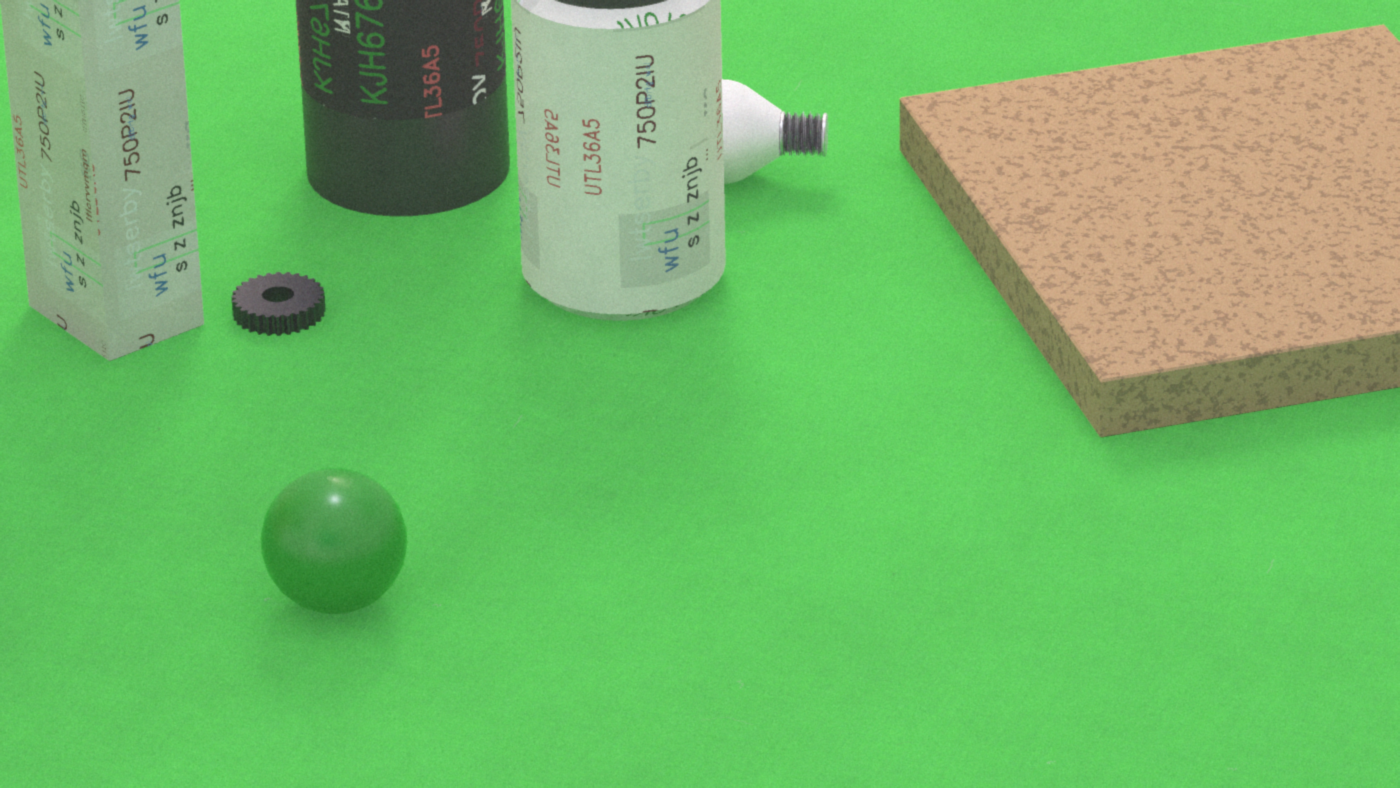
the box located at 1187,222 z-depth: 187 cm
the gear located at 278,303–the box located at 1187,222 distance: 32 cm
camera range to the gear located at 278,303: 186 cm
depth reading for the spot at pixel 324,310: 187 cm
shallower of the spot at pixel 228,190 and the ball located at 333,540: The ball located at 333,540
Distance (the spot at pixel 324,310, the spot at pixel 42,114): 13 cm
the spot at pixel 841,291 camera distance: 188 cm
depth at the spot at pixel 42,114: 182 cm
